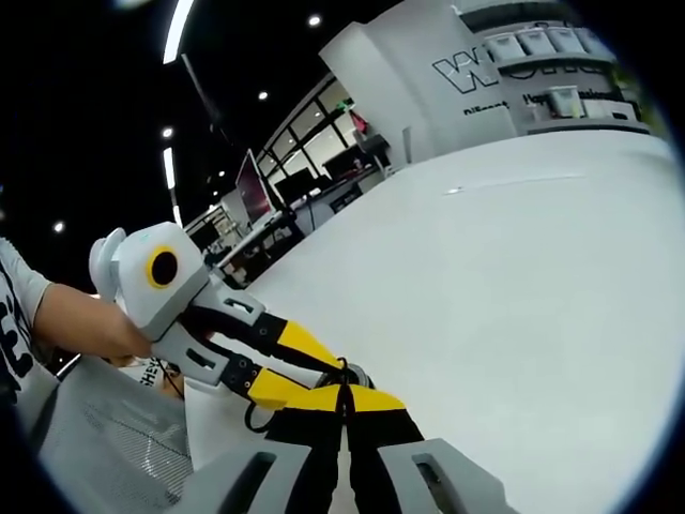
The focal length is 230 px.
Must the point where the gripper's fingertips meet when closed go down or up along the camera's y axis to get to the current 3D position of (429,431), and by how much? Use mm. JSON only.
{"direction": "down", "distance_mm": 25}

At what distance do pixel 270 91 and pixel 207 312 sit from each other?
3481 mm

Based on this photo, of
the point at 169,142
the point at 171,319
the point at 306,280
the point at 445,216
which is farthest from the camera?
the point at 169,142

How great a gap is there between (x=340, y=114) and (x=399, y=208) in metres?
3.227

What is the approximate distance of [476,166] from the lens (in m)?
0.472

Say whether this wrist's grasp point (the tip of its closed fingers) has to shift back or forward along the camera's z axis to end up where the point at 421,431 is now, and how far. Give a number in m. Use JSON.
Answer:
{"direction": "back", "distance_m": 0.026}

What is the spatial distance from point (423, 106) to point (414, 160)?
57.5 cm

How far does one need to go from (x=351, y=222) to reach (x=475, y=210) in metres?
0.346

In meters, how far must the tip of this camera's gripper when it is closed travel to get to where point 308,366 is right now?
0.038

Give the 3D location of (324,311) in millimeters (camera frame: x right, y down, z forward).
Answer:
(-24, 45, 270)

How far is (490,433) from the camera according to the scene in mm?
76

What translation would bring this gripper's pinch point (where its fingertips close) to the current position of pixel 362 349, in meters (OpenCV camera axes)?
(0.011, 0.002, 0.058)

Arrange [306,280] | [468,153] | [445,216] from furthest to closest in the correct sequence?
1. [468,153]
2. [306,280]
3. [445,216]

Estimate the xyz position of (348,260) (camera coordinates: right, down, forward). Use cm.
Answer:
(0.6, -2.1, 36.4)

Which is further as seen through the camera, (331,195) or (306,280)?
(331,195)

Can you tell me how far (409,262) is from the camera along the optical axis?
0.855 feet

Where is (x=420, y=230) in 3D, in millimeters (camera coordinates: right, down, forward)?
(113, -65, 322)

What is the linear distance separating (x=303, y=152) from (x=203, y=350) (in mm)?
4170

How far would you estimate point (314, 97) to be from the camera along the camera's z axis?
2723mm

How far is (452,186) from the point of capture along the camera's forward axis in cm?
42.3

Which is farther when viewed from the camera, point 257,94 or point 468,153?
point 257,94

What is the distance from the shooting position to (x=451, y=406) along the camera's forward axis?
103 mm

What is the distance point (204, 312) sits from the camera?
151mm

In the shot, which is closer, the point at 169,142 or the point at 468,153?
the point at 468,153

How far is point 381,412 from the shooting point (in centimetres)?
7.5

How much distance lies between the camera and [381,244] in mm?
351

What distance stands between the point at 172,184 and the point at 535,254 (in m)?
3.732
